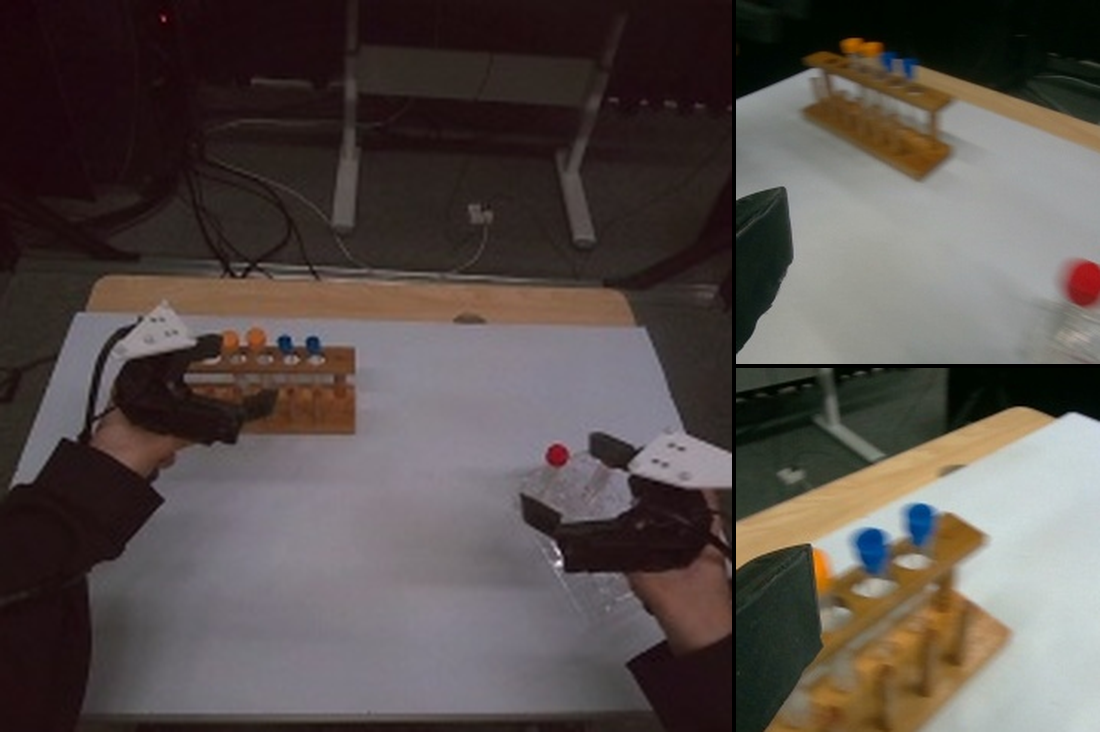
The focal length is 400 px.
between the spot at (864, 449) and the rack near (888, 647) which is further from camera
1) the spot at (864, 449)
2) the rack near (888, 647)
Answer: 1)
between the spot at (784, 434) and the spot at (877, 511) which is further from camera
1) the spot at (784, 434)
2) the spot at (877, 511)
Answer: 1)
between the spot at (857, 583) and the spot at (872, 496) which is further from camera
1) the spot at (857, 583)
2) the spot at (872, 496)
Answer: 2)
